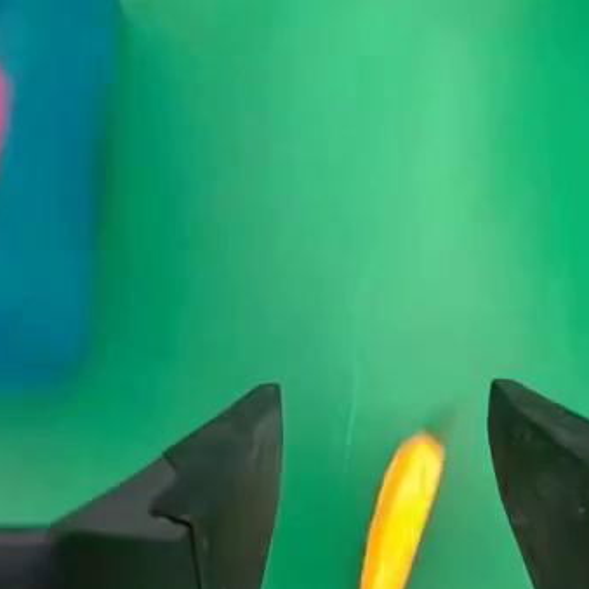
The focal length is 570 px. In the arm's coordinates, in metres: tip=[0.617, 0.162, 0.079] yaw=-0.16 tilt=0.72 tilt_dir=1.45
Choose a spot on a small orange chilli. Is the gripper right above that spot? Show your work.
Small orange chilli: pixel (402, 520)
Going straight down, the gripper lands at: (366, 449)
Gap right in the image: about 0.009 m
Gap up in the image: about -0.021 m
Image right, in the arm's axes = (cos(yaw), sin(yaw)) = (cos(-0.16), sin(-0.16)) = (0.987, -0.159)
Image up, in the arm's axes = (-sin(yaw), cos(yaw)) = (0.159, 0.987)
Move = gap right * image right + gap up * image up = 0.009 * (0.987, -0.159) + (-0.021) * (0.159, 0.987) = (0.006, -0.022) m
Goal = tip + move = (0.617, 0.162) + (0.006, -0.022) = (0.623, 0.140) m
Distance to move = sqrt(0.006^2 + (-0.022)^2) = 0.023 m
Lined up (within 0.02 m)? 0.023 >= 0.02, so no
